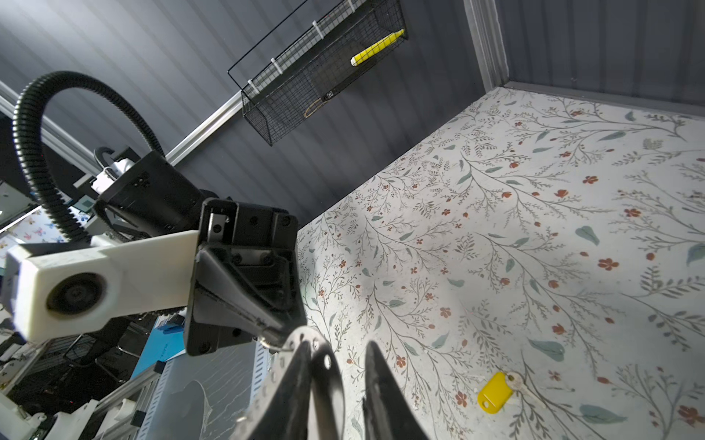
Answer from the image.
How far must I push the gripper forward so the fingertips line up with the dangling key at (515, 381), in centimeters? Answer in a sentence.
The approach-axis offset between the TCP and the dangling key at (515, 381) is 10.8 cm.
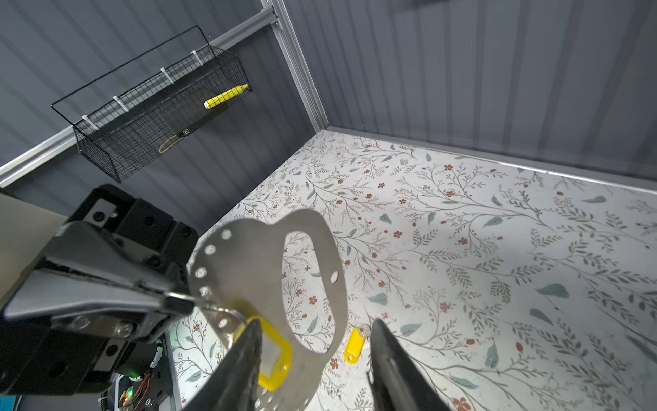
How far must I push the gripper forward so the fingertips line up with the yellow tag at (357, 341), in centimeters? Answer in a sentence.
The approach-axis offset between the TCP and the yellow tag at (357, 341) is 16.1 cm.
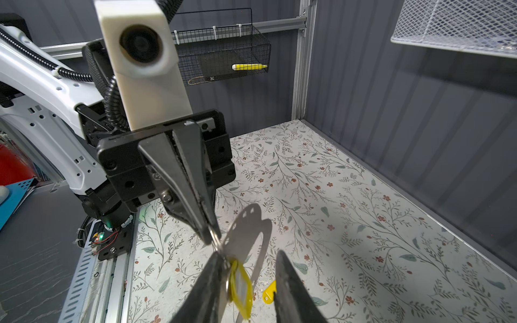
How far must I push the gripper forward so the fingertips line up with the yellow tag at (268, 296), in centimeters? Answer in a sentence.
The approach-axis offset between the TCP and the yellow tag at (268, 296) is 13.9 cm.
